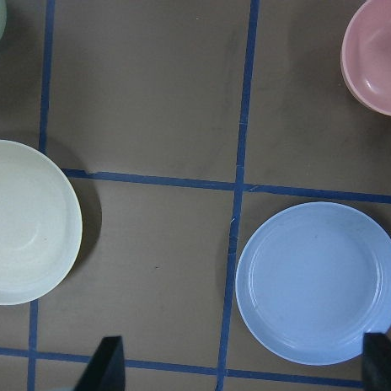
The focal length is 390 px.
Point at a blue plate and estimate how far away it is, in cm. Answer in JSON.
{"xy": [319, 283], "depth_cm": 49.1}
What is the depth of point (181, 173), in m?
0.484
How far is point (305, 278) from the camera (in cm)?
49.0
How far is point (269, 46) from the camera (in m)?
0.468
